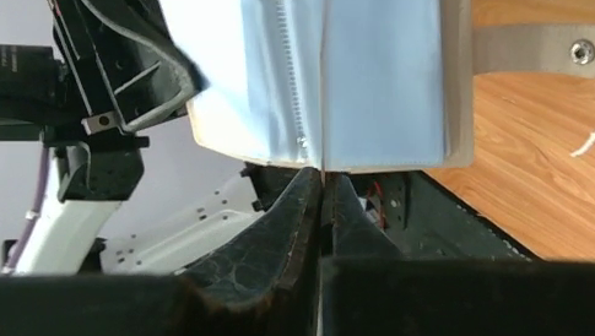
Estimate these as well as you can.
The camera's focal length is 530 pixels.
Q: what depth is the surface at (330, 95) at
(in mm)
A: 227
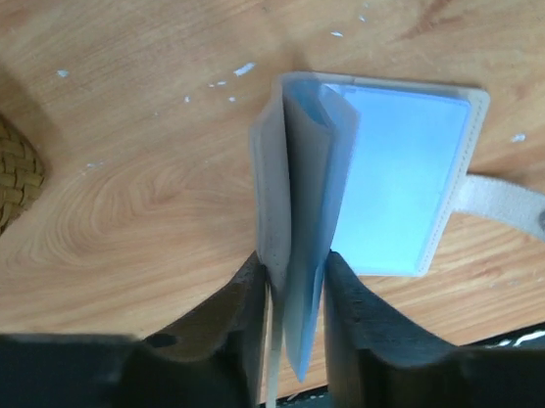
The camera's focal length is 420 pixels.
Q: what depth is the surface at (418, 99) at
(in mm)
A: 169
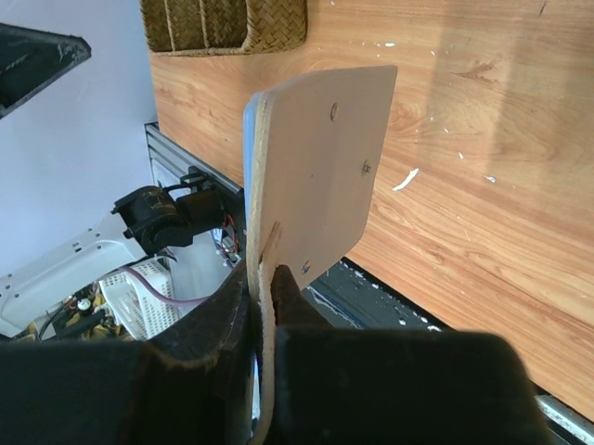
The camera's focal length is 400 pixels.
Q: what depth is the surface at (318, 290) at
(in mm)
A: 484
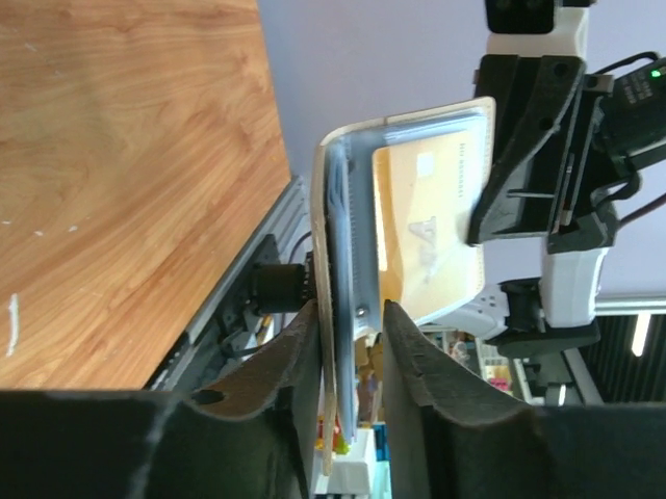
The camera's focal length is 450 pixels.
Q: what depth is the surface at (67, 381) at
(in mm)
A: 287
